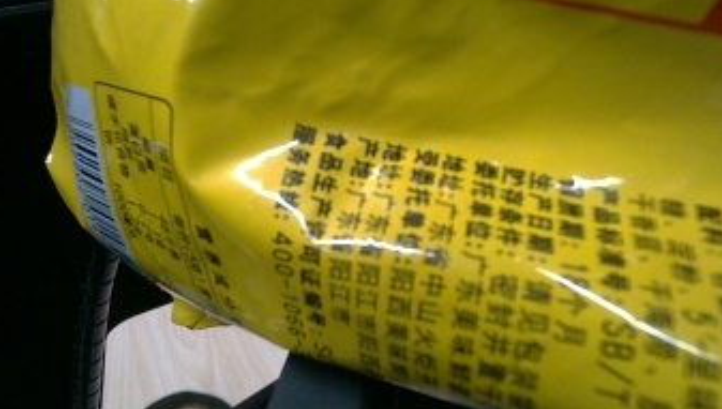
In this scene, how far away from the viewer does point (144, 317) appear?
1.281 feet

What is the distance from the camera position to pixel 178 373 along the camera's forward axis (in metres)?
0.31

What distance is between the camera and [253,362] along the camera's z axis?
309 mm

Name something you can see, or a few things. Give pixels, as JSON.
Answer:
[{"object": "bag", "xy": [442, 180]}]

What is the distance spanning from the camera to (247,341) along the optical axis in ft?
1.09

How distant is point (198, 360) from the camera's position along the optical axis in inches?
12.61

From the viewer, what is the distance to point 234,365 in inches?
12.23
